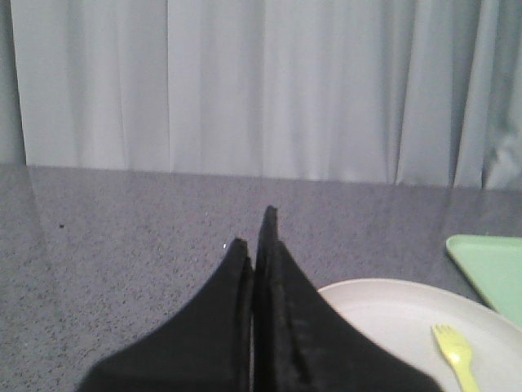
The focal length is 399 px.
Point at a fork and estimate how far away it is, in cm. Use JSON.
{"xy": [457, 355], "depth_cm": 34.6}
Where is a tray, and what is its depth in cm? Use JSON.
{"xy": [489, 274], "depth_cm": 48.5}
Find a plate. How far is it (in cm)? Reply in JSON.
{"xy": [391, 319], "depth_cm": 39.3}
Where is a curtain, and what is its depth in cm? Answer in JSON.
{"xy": [245, 82], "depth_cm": 72.7}
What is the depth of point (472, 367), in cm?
34.7
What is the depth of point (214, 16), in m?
0.694
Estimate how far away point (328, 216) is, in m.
0.626
